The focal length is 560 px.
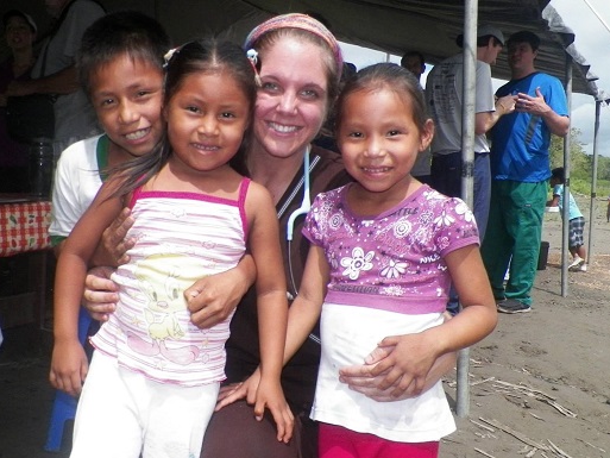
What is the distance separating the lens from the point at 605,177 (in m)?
57.8

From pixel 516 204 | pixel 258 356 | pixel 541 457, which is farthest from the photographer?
pixel 516 204

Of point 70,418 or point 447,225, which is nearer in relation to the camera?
point 447,225

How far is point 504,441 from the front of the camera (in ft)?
9.57

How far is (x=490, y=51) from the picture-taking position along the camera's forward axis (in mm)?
4694

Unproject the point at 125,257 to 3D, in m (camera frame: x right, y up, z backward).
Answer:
(-0.46, -0.07, -1.41)

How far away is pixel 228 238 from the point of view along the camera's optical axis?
1.37m

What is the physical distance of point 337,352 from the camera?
1.42 metres

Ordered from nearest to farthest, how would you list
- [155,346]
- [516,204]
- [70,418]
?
[155,346]
[70,418]
[516,204]

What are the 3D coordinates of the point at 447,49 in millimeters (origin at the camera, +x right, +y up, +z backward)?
(1680, 2133, -6878)

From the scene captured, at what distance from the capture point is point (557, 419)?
3247 millimetres

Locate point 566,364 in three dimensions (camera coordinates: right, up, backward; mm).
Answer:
(1823, -951, -4139)

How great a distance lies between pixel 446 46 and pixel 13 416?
601cm

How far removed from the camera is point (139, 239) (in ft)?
4.50

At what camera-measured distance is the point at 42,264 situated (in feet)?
11.6

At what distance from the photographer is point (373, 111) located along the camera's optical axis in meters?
1.43

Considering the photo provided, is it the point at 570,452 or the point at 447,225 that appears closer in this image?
the point at 447,225

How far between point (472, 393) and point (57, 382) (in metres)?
2.68

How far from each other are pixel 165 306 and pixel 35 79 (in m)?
2.45

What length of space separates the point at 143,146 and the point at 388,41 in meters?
5.65

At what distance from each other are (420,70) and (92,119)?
15.2 ft

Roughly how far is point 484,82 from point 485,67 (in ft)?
0.59

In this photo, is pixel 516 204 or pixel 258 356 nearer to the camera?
pixel 258 356
